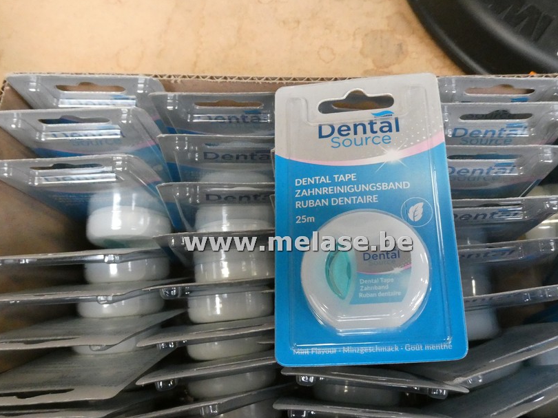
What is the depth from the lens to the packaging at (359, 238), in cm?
19.8
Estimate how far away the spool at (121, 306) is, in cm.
28.4
